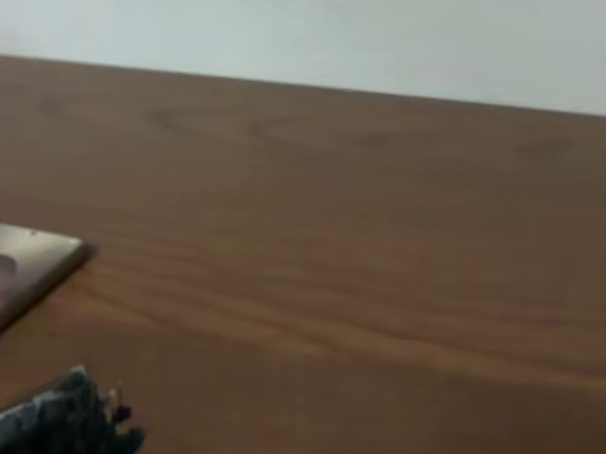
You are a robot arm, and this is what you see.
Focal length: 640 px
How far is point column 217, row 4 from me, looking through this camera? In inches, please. 23.7 in.
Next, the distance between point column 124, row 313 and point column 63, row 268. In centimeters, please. 5.5 cm.
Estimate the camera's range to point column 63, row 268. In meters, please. 0.401 m.
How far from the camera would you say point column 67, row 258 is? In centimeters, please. 40.5 cm.
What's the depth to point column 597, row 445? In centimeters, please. 27.1 cm.
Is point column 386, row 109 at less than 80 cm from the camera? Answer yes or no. Yes.
